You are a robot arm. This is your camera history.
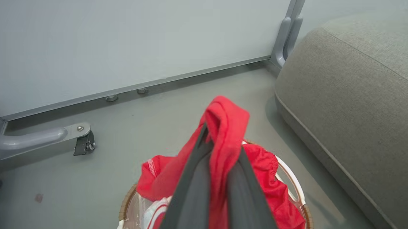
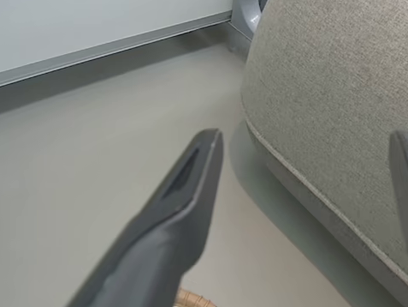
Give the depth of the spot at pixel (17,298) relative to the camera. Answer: Roughly 45.0 cm from the viewpoint.
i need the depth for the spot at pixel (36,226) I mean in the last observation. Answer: Maybe 50.2 cm.
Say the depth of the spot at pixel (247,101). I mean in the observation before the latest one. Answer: The spot at pixel (247,101) sits about 67.0 cm away.
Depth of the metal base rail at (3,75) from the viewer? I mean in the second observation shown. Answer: It's 55.0 cm away.
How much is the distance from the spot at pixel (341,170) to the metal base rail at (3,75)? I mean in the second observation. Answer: I'd say 41.8 cm.
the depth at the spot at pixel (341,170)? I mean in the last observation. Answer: Looks like 37.2 cm.
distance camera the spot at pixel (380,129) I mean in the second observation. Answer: Looks like 31.7 cm.
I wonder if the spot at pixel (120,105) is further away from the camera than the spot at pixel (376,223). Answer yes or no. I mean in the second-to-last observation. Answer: yes
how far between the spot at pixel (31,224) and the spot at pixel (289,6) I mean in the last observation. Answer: I'd say 36.0 cm.
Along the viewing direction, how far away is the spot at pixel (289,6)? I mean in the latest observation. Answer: Maybe 36.7 cm.
